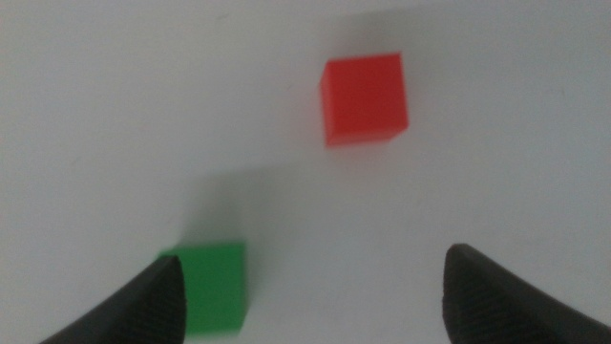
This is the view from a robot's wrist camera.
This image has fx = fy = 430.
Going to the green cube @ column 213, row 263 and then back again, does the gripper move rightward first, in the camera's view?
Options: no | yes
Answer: no
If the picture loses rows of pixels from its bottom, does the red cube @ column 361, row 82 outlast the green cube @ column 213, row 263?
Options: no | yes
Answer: yes
